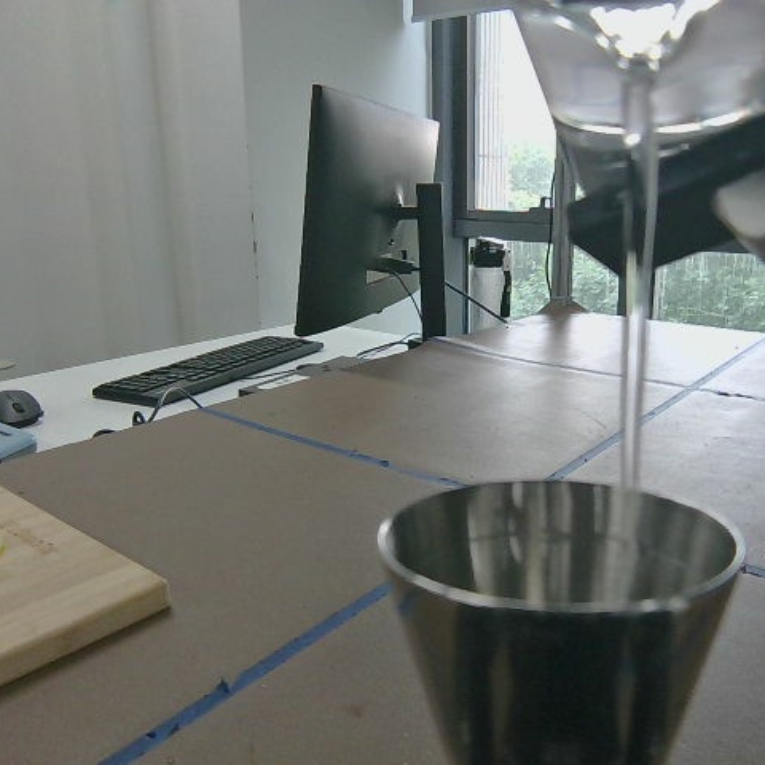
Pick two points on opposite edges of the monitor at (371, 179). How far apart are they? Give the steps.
Physical size ≈ 31.1 cm
Opposite edges: (370, 312), (373, 102)
Apparent size = √((373 - 370)² + (312 - 102)²) = 210 px
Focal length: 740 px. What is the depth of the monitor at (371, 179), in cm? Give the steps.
Depth = focal length × physical size / apparent size = 740 × 31.1 / 210 = 109.6 cm
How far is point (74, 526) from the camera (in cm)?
52.2
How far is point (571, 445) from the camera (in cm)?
69.5
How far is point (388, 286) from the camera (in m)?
1.225
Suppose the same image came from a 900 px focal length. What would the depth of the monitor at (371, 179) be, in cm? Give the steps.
Depth = focal length × physical size / apparent size = 900 × 31.1 / 210 = 133.3 cm
